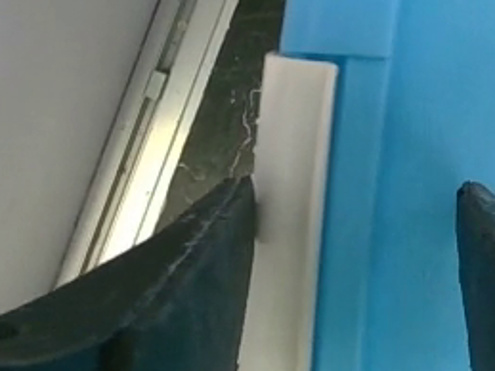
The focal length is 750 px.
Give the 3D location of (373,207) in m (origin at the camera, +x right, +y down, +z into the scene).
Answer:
(0.025, 0.004, 0.148)

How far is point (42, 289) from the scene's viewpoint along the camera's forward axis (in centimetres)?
40.8

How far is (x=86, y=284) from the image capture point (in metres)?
0.097

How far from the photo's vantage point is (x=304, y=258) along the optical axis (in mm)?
147

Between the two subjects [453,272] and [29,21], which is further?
[29,21]

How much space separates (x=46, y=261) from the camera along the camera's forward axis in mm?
397

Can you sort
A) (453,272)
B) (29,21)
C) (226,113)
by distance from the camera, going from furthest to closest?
(226,113) > (29,21) > (453,272)

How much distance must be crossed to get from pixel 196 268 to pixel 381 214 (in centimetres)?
5.9

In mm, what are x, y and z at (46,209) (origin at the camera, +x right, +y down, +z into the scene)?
(-92, 10, 370)

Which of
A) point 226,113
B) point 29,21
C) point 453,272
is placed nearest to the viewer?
point 453,272

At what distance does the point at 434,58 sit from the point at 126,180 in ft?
0.915

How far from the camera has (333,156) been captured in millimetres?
147

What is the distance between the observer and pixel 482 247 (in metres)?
0.115

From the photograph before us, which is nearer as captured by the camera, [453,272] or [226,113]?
[453,272]

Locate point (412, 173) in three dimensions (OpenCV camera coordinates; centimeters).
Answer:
(3.4, -0.2, 15.0)

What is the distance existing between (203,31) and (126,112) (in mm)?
60

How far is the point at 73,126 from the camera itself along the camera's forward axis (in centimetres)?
35.9

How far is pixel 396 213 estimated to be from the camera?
0.151 meters

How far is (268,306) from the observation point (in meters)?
0.150

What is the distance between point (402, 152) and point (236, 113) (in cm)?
20.0

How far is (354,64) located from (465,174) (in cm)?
3.2

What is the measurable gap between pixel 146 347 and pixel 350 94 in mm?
79
